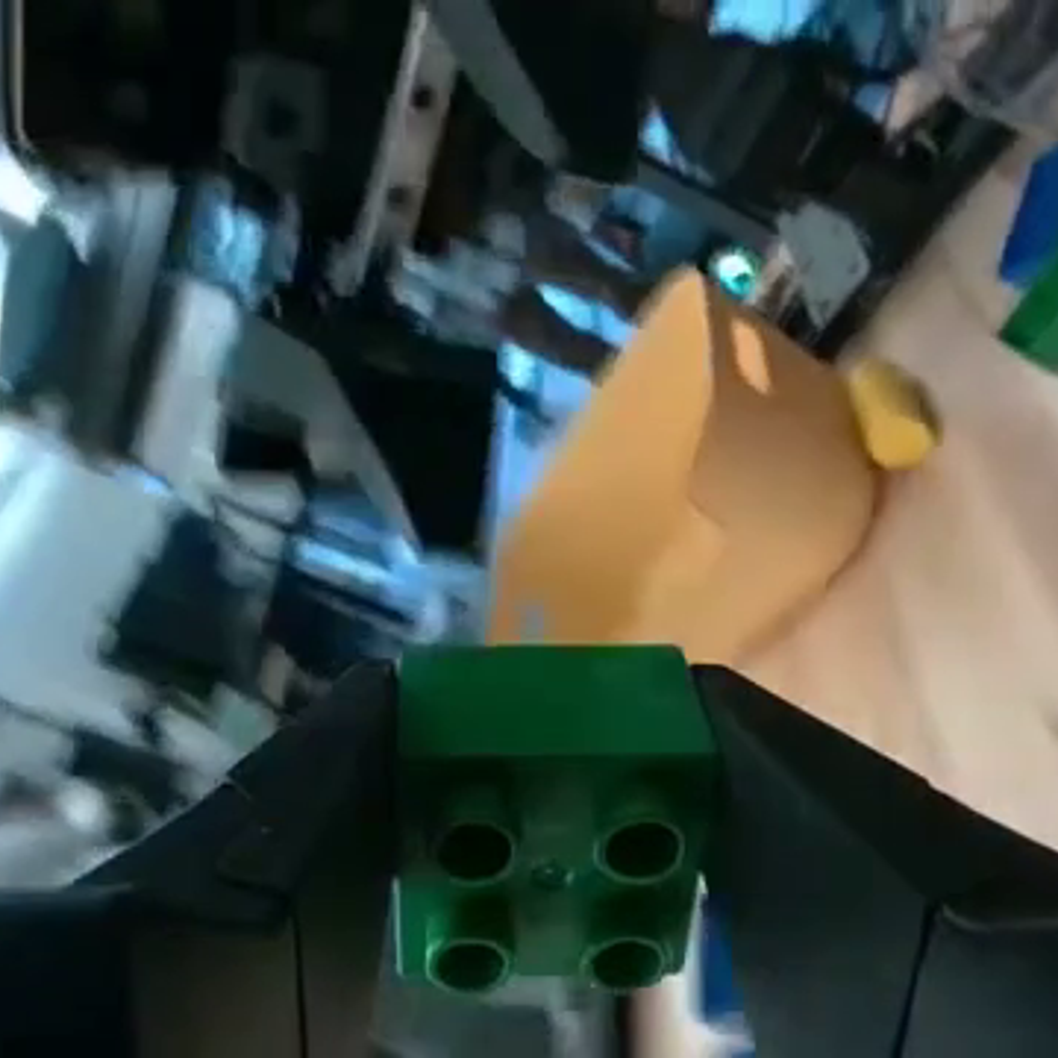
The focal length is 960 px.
farther item, the yellow block @ (891, 401) vs the green block @ (556, 750):
yellow block
true width of the yellow block @ (891, 401) (cm):
3.6
the yellow block @ (891, 401) long side (cm):
6.1
